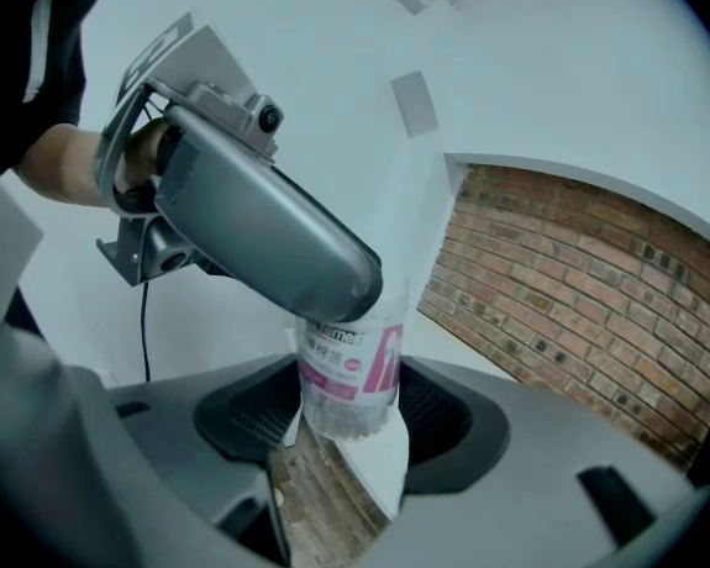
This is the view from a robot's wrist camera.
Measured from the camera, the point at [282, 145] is 17.0 in away.
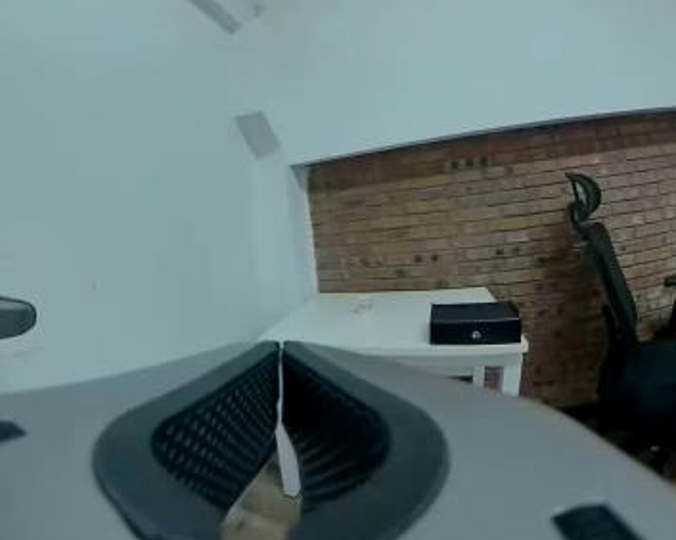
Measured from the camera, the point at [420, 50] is 41.2 in away.
